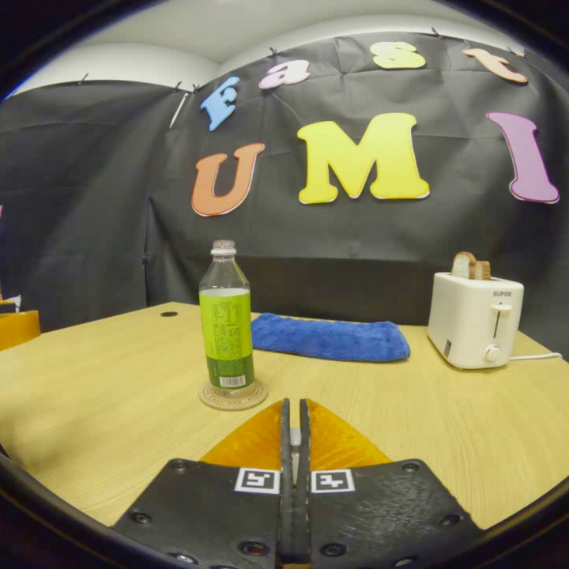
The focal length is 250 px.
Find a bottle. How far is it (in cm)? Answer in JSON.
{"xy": [224, 289], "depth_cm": 25.3}
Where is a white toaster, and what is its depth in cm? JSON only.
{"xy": [476, 305], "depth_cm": 31.5}
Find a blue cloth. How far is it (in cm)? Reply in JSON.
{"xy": [329, 341], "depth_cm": 47.1}
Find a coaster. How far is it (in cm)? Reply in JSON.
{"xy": [213, 400], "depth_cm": 27.0}
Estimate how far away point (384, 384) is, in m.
0.324
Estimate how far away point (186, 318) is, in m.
0.660
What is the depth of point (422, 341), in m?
0.488
